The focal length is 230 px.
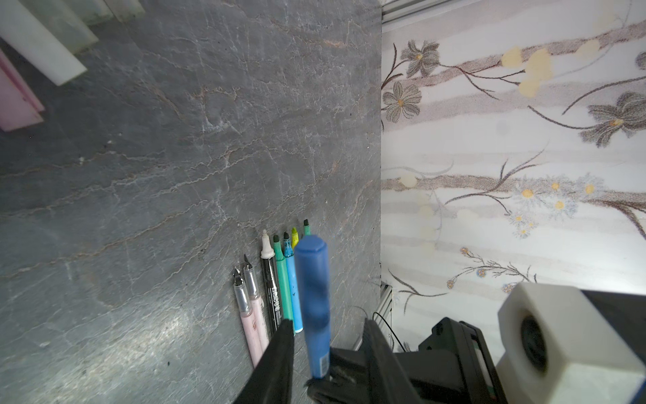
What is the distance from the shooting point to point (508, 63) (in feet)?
1.647

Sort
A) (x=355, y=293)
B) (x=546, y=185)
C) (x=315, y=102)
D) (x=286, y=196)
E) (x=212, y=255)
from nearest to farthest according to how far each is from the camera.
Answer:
(x=212, y=255) → (x=286, y=196) → (x=315, y=102) → (x=355, y=293) → (x=546, y=185)

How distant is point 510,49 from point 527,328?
63.0cm

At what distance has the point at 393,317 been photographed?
0.731 m

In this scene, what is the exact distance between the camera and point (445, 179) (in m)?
0.599

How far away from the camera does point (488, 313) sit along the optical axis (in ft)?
1.956

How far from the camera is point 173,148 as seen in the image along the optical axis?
6.32 inches

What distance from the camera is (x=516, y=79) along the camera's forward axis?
500 millimetres

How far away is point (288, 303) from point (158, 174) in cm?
18.0

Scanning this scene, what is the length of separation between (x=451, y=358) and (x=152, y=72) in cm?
24.9

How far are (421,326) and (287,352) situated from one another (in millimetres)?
750

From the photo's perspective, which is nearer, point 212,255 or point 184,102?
point 184,102

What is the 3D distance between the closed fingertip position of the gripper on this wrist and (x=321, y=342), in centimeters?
1.4

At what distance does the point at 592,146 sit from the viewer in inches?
18.06

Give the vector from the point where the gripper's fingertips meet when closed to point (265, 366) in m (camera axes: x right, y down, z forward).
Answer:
(-0.018, -0.005, -0.027)

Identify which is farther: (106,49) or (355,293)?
(355,293)

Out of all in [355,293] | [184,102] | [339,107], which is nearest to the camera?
[184,102]

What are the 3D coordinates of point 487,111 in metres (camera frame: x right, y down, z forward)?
(0.372, -0.195, 0.534)

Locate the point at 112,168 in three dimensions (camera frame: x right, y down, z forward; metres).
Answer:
(-0.128, -0.017, 0.133)

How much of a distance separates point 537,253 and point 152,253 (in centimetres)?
71.7

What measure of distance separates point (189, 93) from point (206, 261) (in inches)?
4.83

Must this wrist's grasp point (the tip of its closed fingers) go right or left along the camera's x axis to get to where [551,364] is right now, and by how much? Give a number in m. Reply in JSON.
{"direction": "right", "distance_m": 0.073}

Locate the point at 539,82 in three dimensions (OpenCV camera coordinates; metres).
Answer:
(0.448, -0.233, 0.482)

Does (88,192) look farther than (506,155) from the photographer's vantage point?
No

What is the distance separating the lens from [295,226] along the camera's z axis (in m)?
0.287

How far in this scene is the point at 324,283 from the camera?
8.9 centimetres

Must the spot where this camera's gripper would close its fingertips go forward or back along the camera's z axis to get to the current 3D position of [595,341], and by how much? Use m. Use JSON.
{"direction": "back", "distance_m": 0.024}
